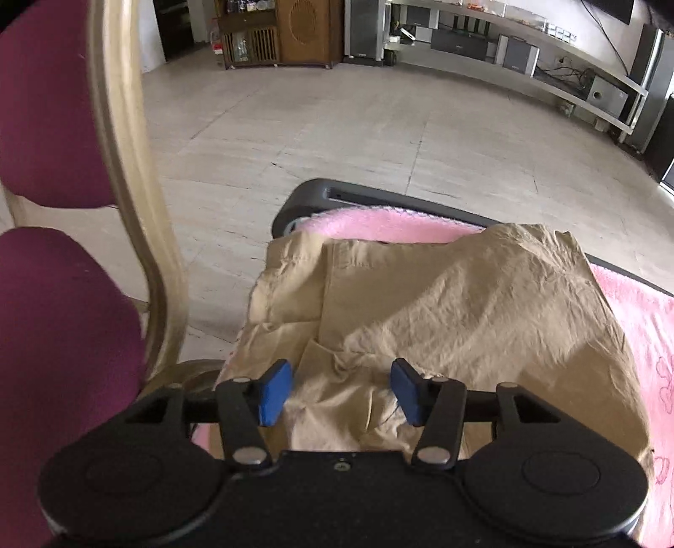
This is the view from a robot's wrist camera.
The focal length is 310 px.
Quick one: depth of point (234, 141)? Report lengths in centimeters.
about 108.0 centimeters
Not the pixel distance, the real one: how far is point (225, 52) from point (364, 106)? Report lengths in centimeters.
about 116.2 centimeters
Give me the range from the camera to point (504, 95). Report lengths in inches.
about 55.0 inches
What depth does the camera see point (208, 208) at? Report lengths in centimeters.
about 86.4 centimeters
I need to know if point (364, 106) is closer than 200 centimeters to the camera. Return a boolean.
true
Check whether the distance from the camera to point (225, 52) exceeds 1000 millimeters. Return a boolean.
true
